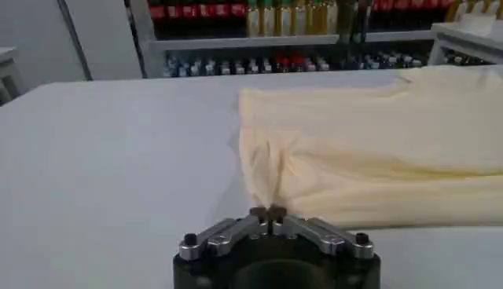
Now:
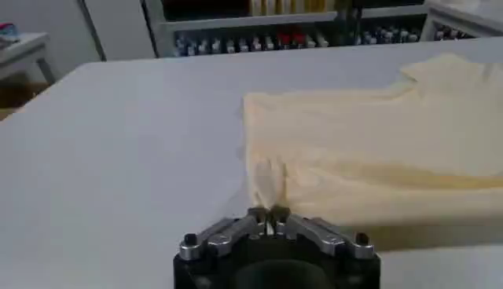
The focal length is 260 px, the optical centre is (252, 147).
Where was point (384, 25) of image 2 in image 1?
[386, 50]
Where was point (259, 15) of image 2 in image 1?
[257, 36]
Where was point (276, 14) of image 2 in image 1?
[275, 36]
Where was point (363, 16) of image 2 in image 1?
[367, 39]
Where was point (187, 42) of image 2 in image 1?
[179, 62]
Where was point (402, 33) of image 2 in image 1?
[406, 58]
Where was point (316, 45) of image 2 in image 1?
[316, 68]
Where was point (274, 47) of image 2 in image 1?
[272, 69]
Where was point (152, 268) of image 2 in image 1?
out of view
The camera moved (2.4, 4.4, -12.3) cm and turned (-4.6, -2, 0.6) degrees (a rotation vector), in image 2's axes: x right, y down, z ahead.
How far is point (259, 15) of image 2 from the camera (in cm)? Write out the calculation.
Match in image 1: (257, 36)
Lens distortion: small
With the camera's turn undone = (257, 36) rotated by (4.6, 2, -0.6) degrees = (265, 10)
Disparity in x = 265 - 259 = 6 px, too small to triangulate
Depth by eye ≈ 129.3 cm
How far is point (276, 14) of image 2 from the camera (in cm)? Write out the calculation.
Match in image 1: (275, 36)
Lens distortion: small
With the camera's turn undone = (275, 36) rotated by (4.6, 2, -0.6) degrees = (284, 10)
Disparity in x = 284 - 276 = 8 px, too small to triangulate
Depth by eye ≈ 130.2 cm
